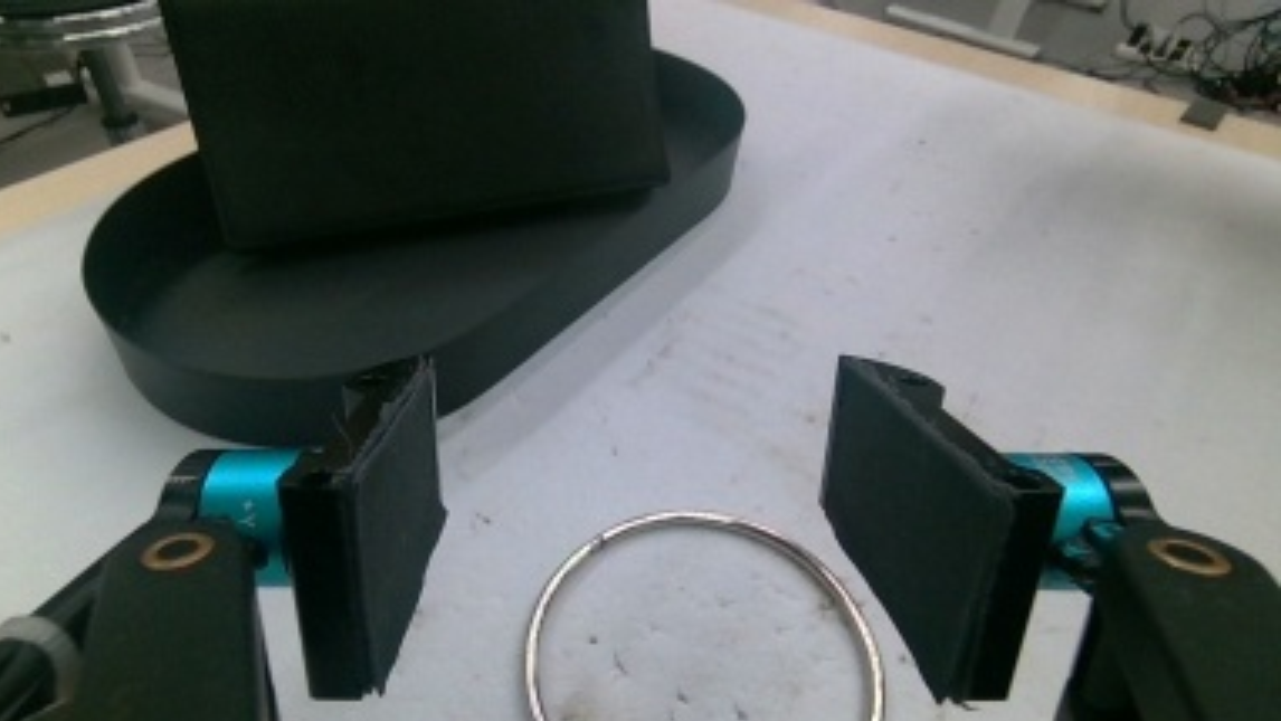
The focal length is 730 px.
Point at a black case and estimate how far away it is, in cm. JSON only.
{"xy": [390, 112], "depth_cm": 28.1}
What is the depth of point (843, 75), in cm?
44.8
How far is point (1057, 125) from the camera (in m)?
0.41
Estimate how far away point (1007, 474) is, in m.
0.07
